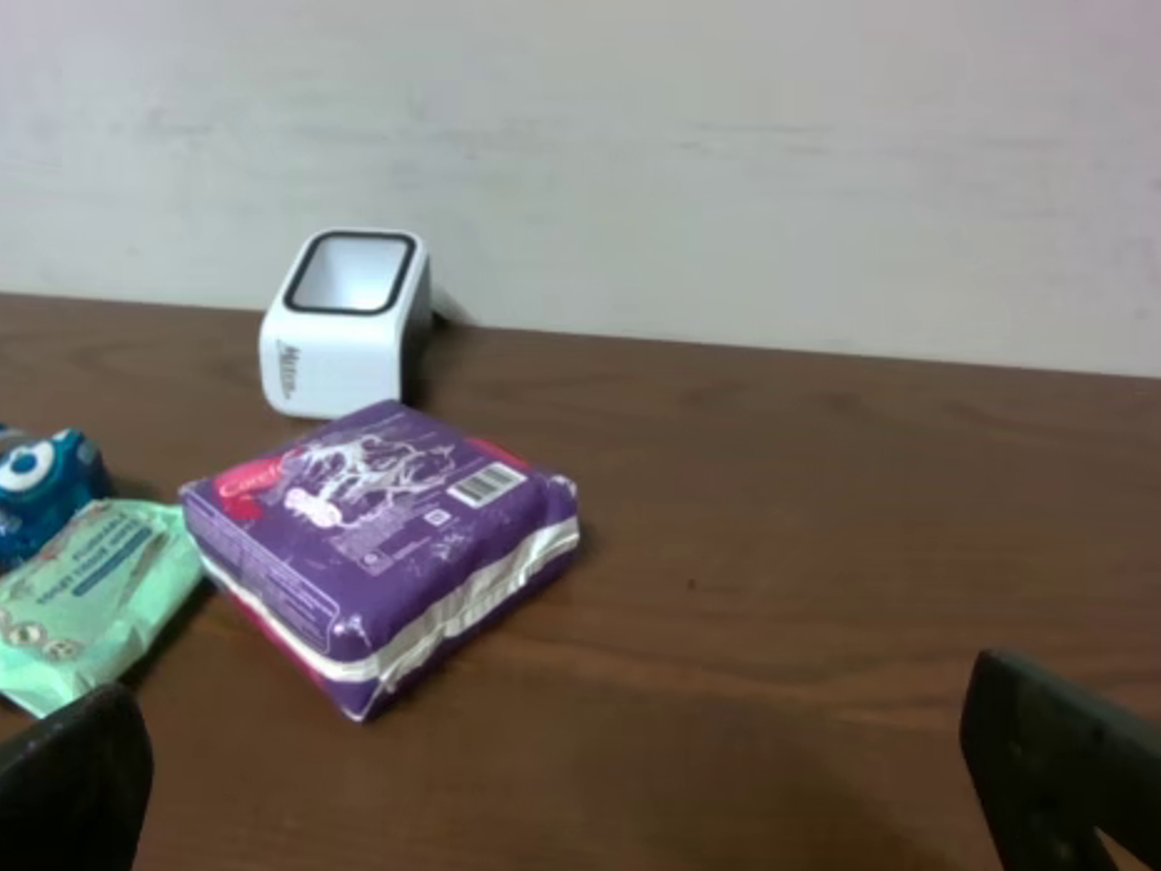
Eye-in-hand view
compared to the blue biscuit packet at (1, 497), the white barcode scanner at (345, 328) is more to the right in this shot.
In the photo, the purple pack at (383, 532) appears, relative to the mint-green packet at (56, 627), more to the right.
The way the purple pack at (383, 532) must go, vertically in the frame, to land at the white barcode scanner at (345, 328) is up.
